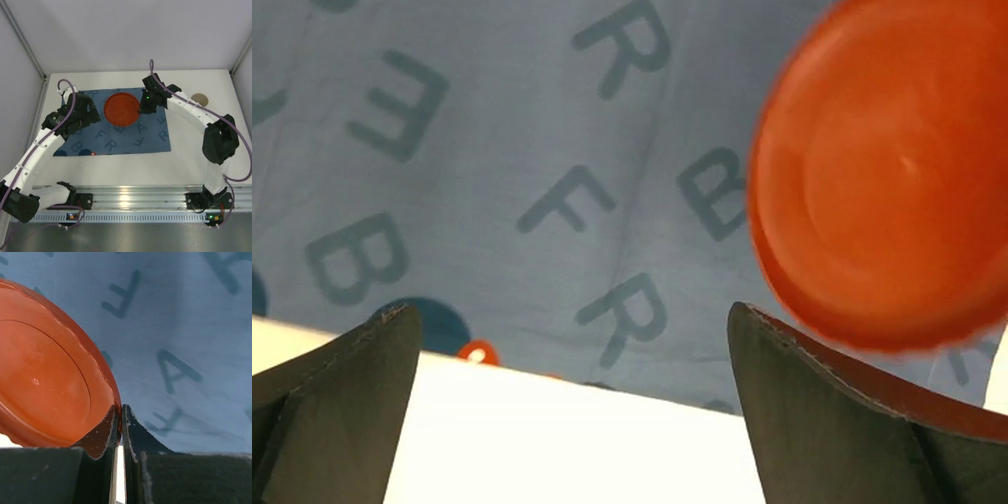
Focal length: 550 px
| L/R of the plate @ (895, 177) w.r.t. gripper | right |
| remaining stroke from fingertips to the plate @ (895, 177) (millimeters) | 107 |
